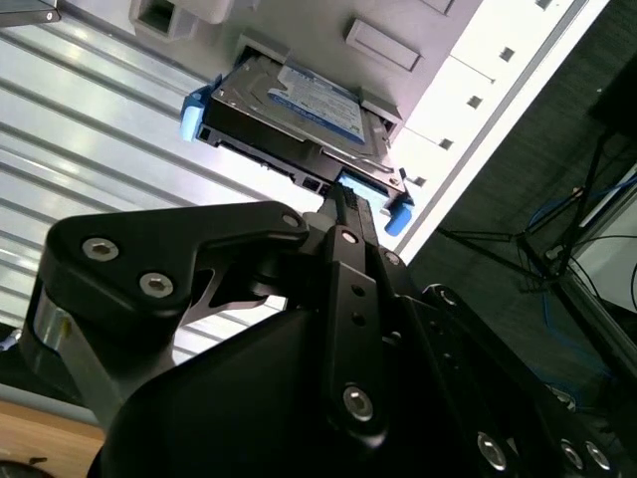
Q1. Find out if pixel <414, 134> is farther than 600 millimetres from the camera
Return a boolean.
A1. false

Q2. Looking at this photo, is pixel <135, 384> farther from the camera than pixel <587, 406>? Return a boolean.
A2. false

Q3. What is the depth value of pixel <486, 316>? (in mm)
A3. 1501 millimetres

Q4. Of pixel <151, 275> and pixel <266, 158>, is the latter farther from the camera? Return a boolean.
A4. true

